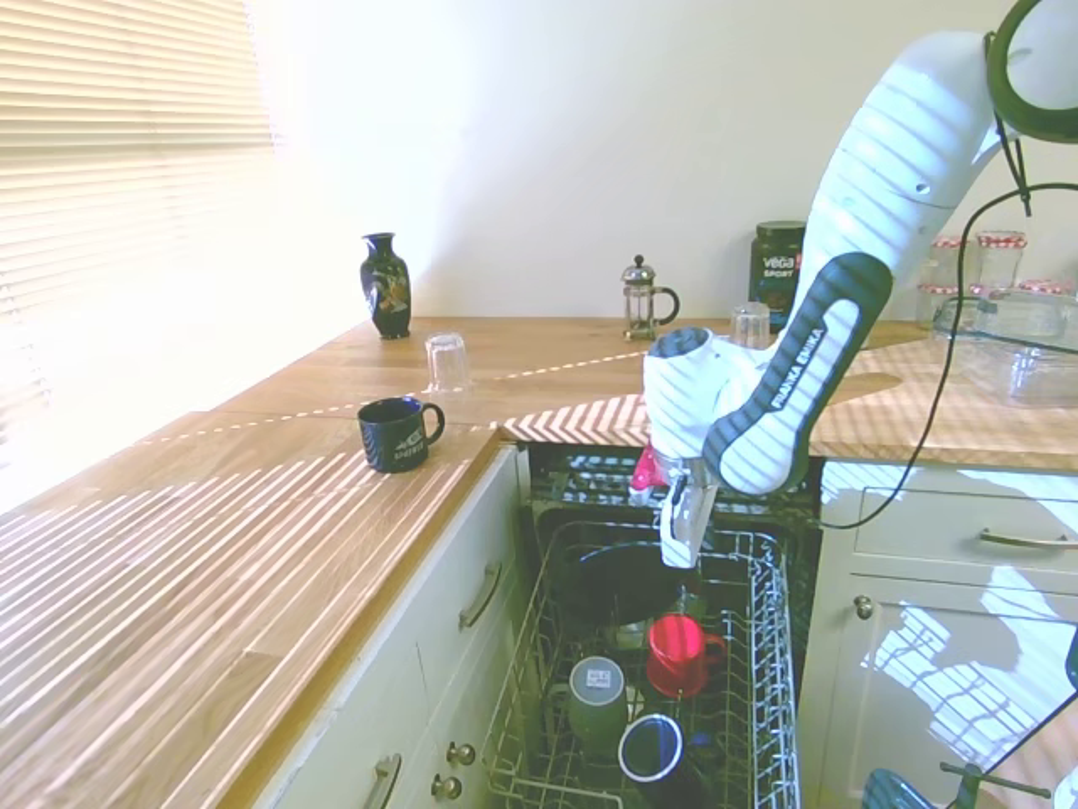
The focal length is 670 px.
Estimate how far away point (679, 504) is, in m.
0.768
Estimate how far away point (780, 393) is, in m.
0.606
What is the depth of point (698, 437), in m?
0.754
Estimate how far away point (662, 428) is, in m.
0.759
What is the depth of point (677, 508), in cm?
76.2
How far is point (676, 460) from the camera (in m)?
0.771
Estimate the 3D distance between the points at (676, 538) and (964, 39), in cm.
52.4
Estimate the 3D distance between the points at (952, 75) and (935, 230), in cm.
12.4
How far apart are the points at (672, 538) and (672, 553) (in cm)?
2.1
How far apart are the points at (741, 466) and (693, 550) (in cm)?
17.7
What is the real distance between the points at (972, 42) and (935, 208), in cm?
11.8
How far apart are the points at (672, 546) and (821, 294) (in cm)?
33.9
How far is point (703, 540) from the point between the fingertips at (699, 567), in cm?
4.2
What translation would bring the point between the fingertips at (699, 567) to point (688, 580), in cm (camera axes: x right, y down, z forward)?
-2.8, 0.5, -5.2
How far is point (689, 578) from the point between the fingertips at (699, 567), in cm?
6.2
